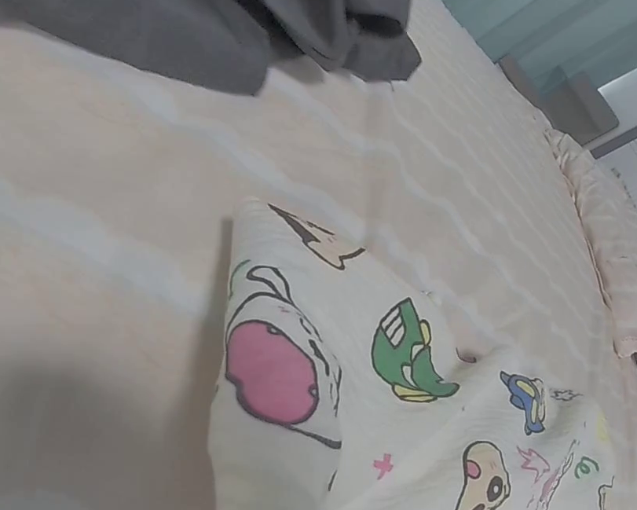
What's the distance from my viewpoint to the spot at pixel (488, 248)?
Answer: ~340 mm
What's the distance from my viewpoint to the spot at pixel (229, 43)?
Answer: ~185 mm
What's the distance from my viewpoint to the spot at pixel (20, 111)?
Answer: ~112 mm
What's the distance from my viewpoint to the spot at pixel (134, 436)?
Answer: ~93 mm
